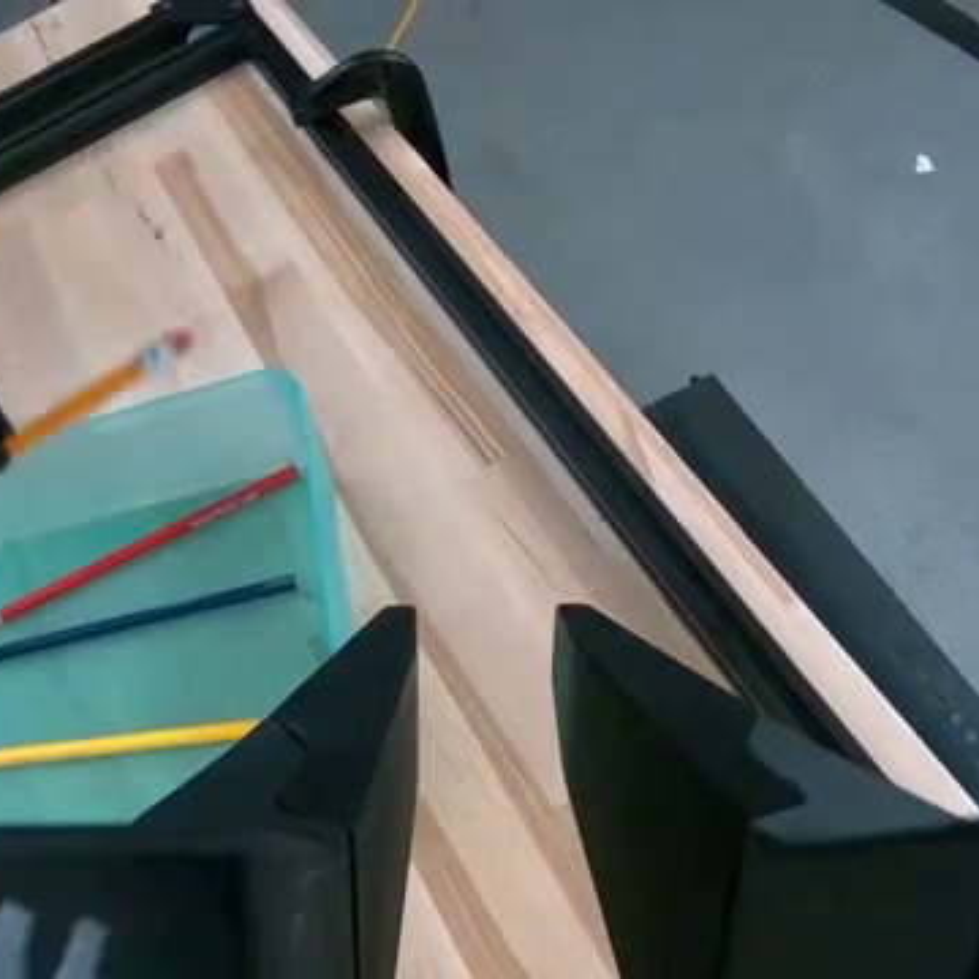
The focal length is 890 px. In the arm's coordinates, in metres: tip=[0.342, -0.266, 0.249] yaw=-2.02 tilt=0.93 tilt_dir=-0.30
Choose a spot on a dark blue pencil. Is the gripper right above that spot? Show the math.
Dark blue pencil: at (276, 586)
Where the gripper would land: (581, 907)
Offset right in the picture ≈ -0.126 m
Offset up in the picture ≈ 0.138 m
Picture right, in the arm's axes = (cos(yaw), sin(yaw)) = (cos(-2.02), sin(-2.02)) = (-0.434, -0.901)
Picture up, in the arm's axes = (-sin(yaw), cos(yaw)) = (0.901, -0.434)
Move = offset right × picture right + offset up × picture up = -0.126 × (-0.434, -0.901) + 0.138 × (0.901, -0.434) = (0.179, 0.054) m
Goal = tip + move = (0.342, -0.266) + (0.179, 0.054) = (0.521, -0.212) m
Distance to move = √(0.179² + 0.054²) = 0.187 m
Lined up (within 0.02 m)? 0.187 ≥ 0.02, so no
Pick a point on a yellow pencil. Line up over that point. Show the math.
Yellow pencil: at (72, 751)
Where the gripper would land: (581, 907)
Offset right in the picture ≈ -0.216 m
Offset up in the picture ≈ 0.067 m
Picture right, in the arm's axes = (cos(yaw), sin(yaw)) = (cos(-2.02), sin(-2.02)) = (-0.434, -0.901)
Picture up, in the arm's axes = (-sin(yaw), cos(yaw)) = (0.901, -0.434)
Move = offset right × picture right + offset up × picture up = -0.216 × (-0.434, -0.901) + 0.067 × (0.901, -0.434) = (0.154, 0.166) m
Goal = tip + move = (0.342, -0.266) + (0.154, 0.166) = (0.496, -0.100) m
Distance to move = √(0.154² + 0.166²) = 0.226 m
Lined up already (within 0.02 m)? 0.226 ≥ 0.02, so no
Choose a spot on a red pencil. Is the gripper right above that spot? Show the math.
Red pencil: at (281, 477)
Where the gripper would land: (581, 907)
Offset right in the picture ≈ -0.127 m
Offset up in the picture ≈ 0.197 m
Picture right, in the arm's axes = (cos(yaw), sin(yaw)) = (cos(-2.02), sin(-2.02)) = (-0.434, -0.901)
Picture up, in the arm's axes = (-sin(yaw), cos(yaw)) = (0.901, -0.434)
Move = offset right × picture right + offset up × picture up = -0.127 × (-0.434, -0.901) + 0.197 × (0.901, -0.434) = (0.233, 0.029) m
Goal = tip + move = (0.342, -0.266) + (0.233, 0.029) = (0.575, -0.237) m
Distance to move = √(0.233² + 0.029²) = 0.235 m
Lined up (within 0.02 m)? 0.235 ≥ 0.02, so no
